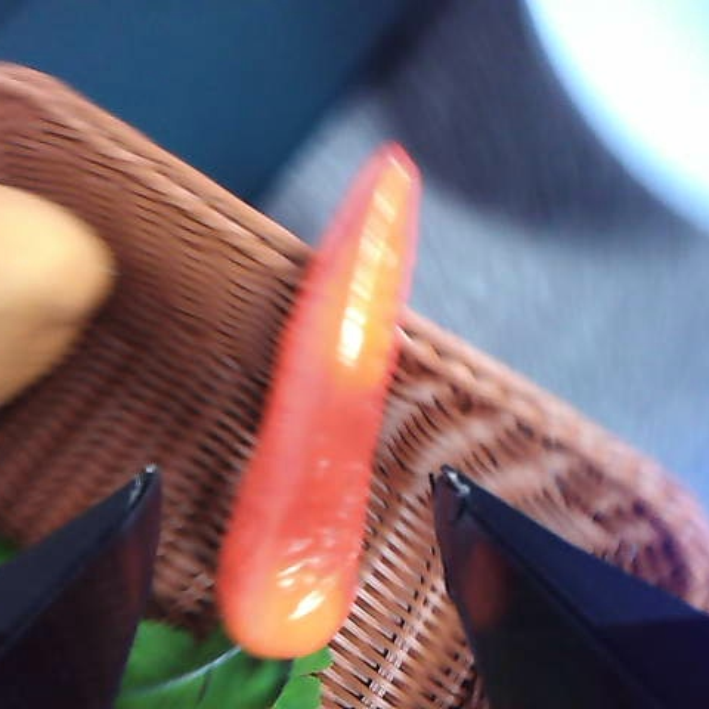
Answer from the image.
(1) For the tool to point directly at the carrot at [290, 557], does it move up or down in the camera picture? Answer in JSON.
Solution: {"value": "down"}
(2) Is the basket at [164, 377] inside 6 cm of the manipulator's finger tips? Answer in JSON.
Solution: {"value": false}
(3) Is the gripper going to be short of the carrot even after moving 4.4 cm in the direction it points? Answer in JSON.
Solution: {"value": false}
